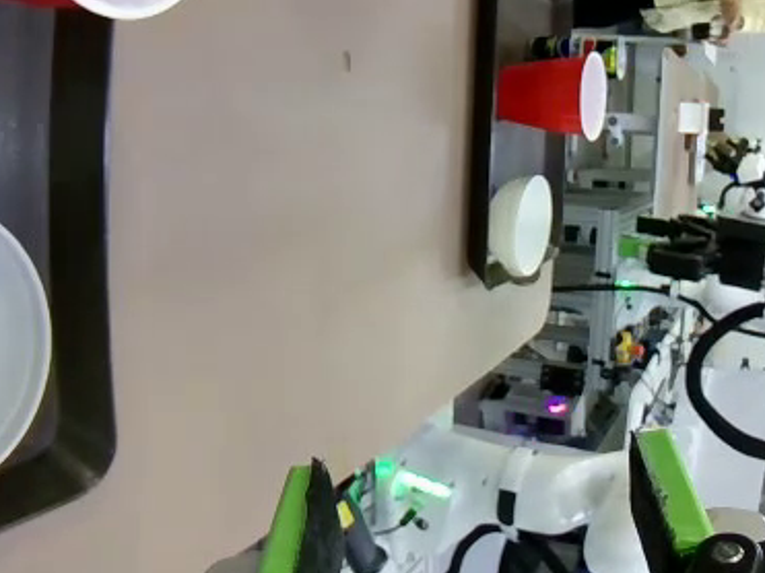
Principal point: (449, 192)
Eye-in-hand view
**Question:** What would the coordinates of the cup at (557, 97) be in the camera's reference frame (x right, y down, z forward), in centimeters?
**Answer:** (11.7, -10.2, 79.6)

